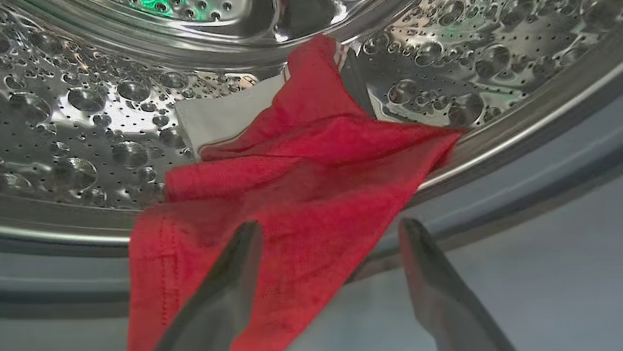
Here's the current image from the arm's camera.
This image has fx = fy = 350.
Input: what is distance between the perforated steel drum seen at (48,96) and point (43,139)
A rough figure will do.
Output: Close to 0.04 m.
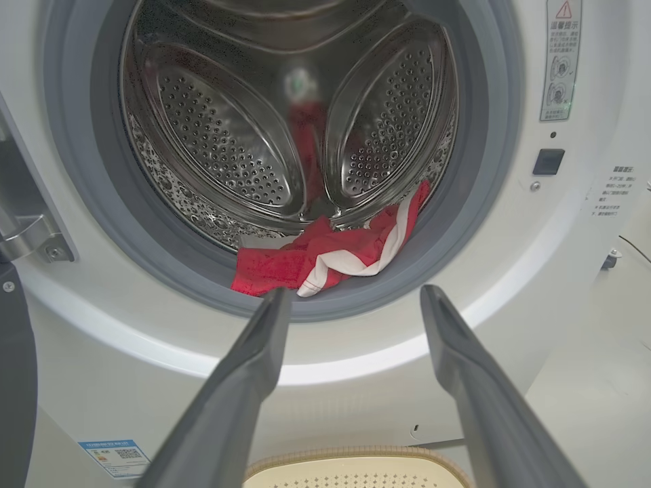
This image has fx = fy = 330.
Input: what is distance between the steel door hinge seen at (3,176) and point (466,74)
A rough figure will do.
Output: Close to 0.32 m.
